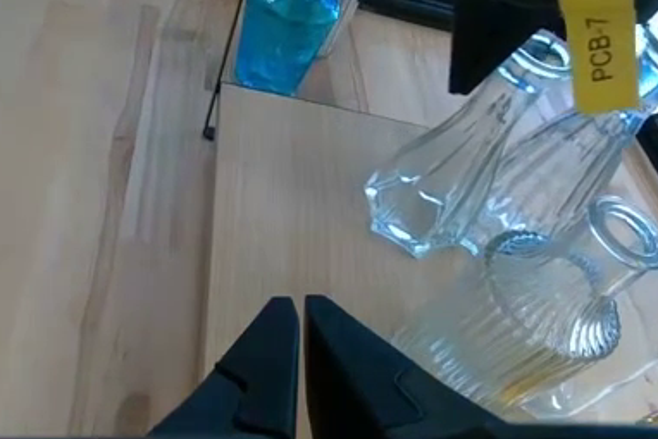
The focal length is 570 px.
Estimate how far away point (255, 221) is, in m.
0.32
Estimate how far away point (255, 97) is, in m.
0.38
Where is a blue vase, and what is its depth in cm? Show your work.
Pixel: (291, 14)
Edges: (244, 18), (329, 31)
Span in pixels = √((329 - 244)² + (31 - 18)²) = 86 px
Actual span ≈ 6.4 cm
Depth = focal length · actual span / span in pixels = 570 · 6.4 / 86 = 42.4 cm
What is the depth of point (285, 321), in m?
0.09
